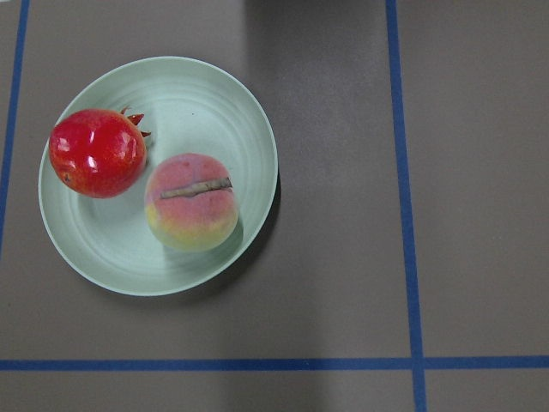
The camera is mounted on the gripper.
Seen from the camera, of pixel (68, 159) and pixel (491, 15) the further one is pixel (491, 15).
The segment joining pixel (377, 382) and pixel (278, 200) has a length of 18 cm.
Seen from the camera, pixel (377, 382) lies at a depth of 34 cm.
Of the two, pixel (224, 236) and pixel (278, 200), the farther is pixel (278, 200).
